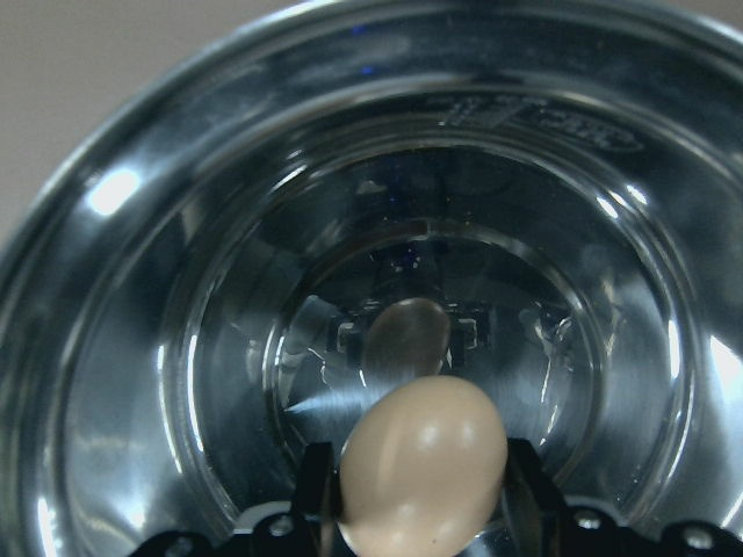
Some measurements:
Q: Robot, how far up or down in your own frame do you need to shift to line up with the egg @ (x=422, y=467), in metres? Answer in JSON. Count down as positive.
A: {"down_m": -0.017}
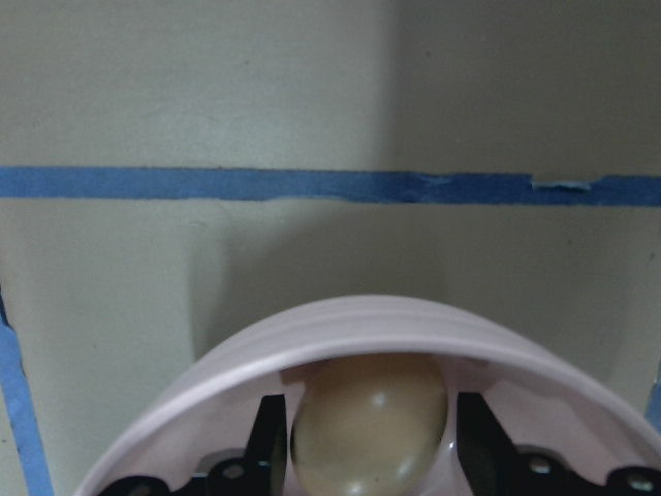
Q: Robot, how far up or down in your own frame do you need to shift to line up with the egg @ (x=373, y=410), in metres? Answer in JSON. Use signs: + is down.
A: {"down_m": -0.017}
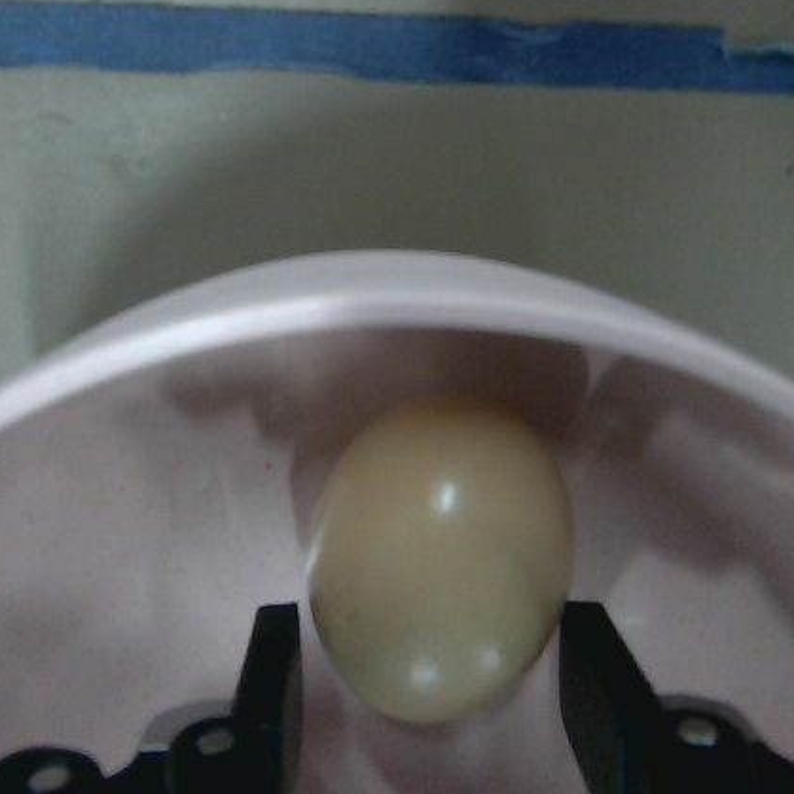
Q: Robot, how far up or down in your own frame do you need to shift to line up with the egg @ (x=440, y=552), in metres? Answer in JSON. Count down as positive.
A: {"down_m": -0.031}
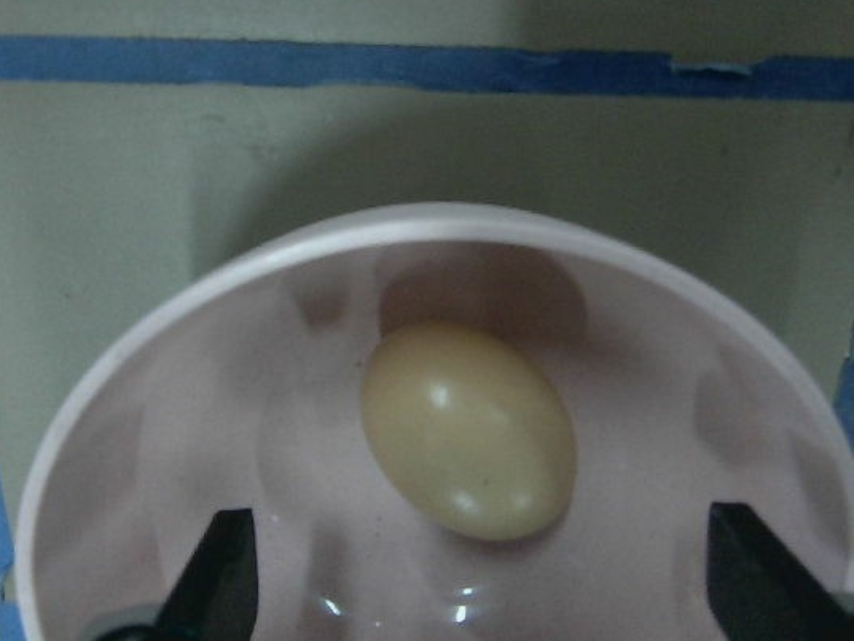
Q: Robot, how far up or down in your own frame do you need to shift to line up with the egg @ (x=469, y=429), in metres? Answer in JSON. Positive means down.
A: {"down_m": -0.022}
